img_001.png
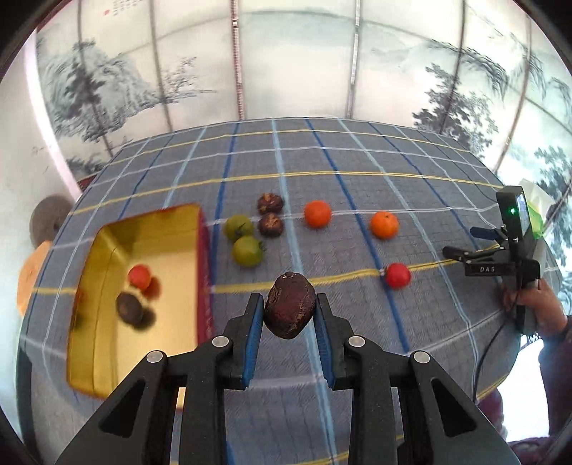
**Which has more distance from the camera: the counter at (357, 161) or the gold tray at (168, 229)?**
counter

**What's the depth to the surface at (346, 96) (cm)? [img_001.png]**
81.5

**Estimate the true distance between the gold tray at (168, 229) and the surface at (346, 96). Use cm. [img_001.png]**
93.9

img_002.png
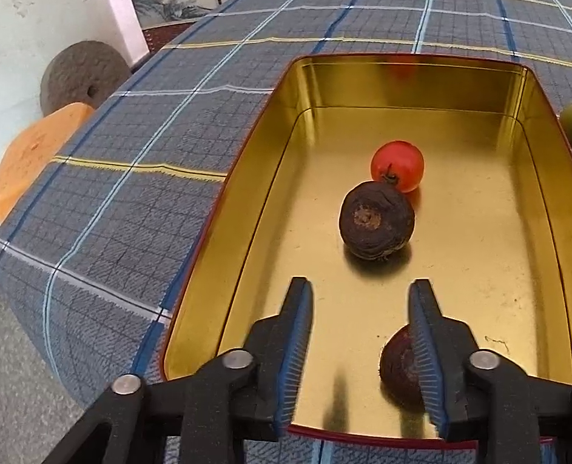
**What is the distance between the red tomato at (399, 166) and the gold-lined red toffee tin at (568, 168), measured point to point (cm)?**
9.5

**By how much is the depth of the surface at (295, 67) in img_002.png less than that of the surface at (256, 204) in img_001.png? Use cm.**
8.6

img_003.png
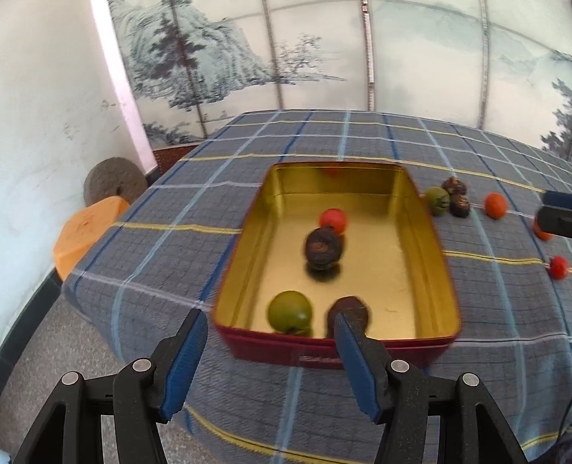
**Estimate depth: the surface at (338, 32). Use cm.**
80.4

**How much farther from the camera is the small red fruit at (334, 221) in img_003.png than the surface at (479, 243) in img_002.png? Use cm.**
7.9

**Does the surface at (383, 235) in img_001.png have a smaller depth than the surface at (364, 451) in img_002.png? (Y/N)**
N

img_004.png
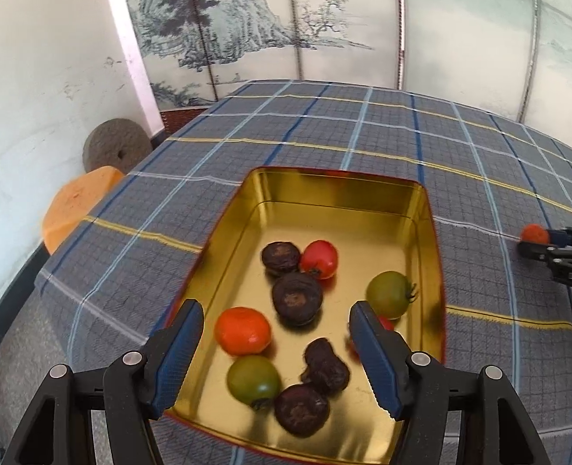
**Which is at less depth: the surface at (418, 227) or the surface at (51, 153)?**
surface at (418, 227)

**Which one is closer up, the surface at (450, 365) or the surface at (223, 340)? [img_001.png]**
surface at (223, 340)

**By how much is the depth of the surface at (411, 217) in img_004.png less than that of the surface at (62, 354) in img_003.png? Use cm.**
51.5

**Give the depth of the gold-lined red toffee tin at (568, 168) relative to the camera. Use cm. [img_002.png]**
14.9

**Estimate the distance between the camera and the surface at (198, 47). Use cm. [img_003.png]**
106.5

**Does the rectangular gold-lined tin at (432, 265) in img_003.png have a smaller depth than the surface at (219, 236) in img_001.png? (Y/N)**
Y

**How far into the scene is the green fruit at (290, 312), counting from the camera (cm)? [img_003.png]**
18.7

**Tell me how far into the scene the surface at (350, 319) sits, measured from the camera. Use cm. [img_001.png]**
21.8

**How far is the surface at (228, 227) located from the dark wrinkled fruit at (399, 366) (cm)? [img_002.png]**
10.7

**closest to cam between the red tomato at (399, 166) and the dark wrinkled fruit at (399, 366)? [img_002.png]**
dark wrinkled fruit

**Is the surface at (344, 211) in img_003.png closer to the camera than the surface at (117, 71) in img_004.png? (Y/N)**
Y

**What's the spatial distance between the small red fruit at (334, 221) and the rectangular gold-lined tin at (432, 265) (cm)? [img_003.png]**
11.0

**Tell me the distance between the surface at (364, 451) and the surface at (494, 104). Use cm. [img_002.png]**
24.6

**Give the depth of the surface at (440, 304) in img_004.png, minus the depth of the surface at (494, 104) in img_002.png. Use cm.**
-7.7

